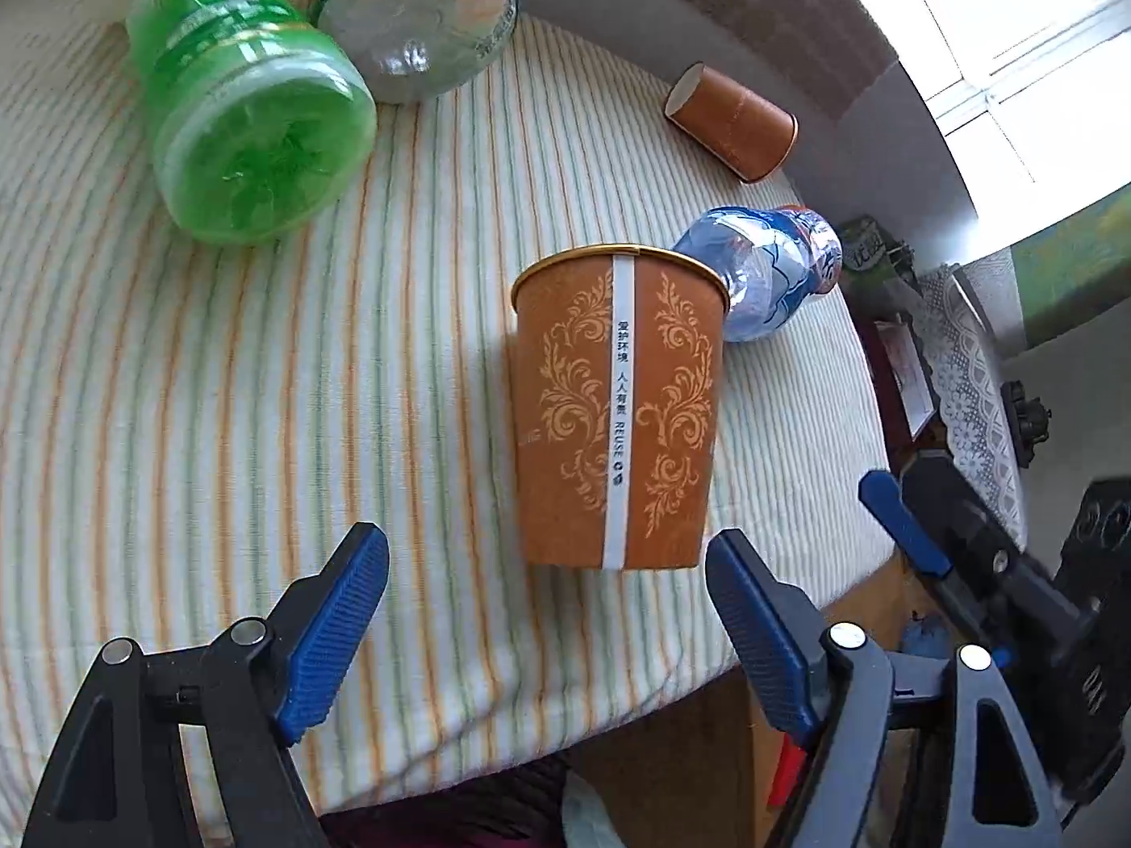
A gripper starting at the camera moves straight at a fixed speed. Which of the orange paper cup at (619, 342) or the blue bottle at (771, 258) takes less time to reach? the orange paper cup
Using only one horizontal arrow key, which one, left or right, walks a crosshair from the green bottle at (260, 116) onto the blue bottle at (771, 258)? right
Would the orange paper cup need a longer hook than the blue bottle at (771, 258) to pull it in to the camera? no
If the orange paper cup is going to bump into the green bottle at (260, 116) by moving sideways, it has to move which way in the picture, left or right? left
